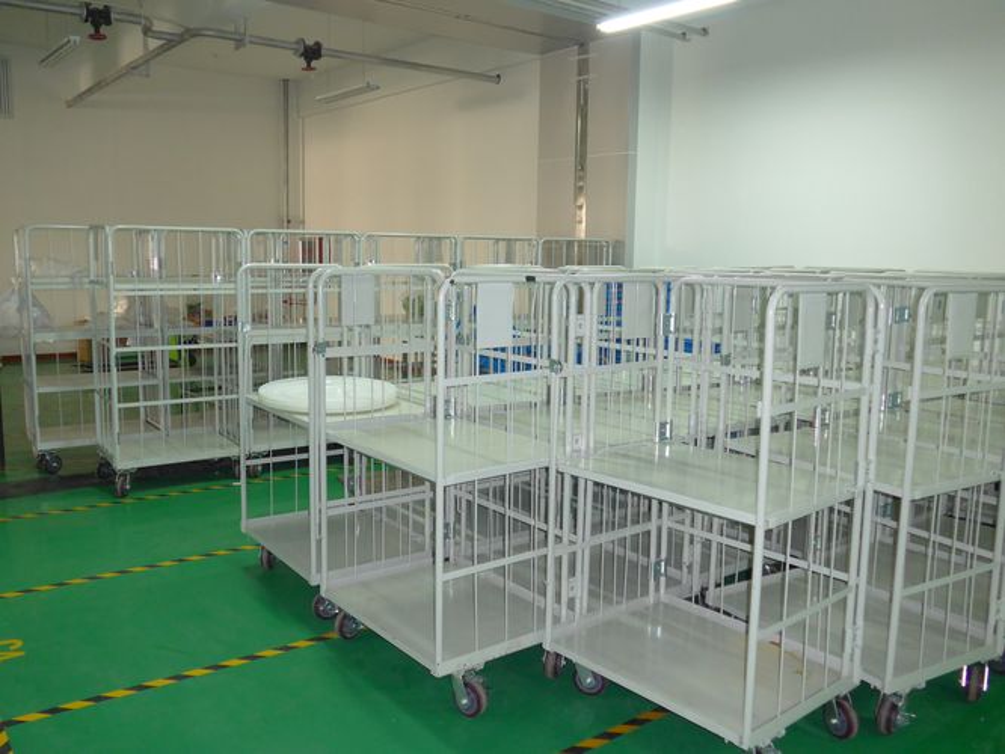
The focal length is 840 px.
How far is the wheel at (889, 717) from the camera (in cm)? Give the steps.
Edges: (888, 694), (888, 735)
Real size ≈ 13.6 cm
Size in the image = 735 - 694 = 41 px
Distance = focal length * real size / size in the image = 840 * 13.6 / 41 = 278.6 cm
